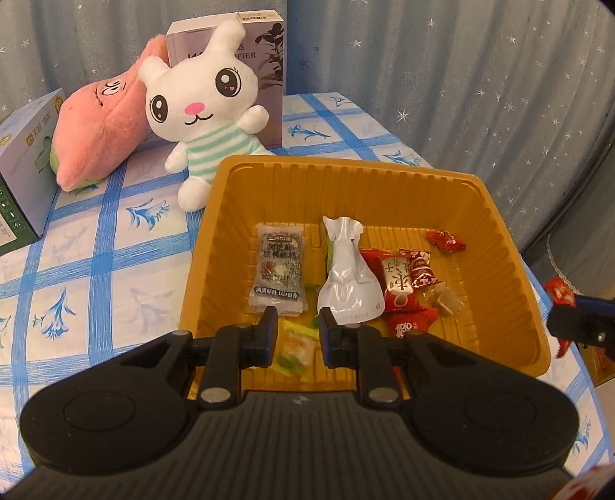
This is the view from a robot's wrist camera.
How far into the scene is the yellow plastic tray at 500,246, counting from the camera (cm)? Round it.
~22cm.
How far into the scene is the white rabbit plush at 204,112, counting from the camera (cm)? Round it.
~24cm.
How far into the scene is the green-yellow candy at 295,348, counting from the camera (cm)? Round it.
~20cm.
How far into the scene is the grey carton at 269,69, counting from the camera (cm)? Round it.
~30cm.
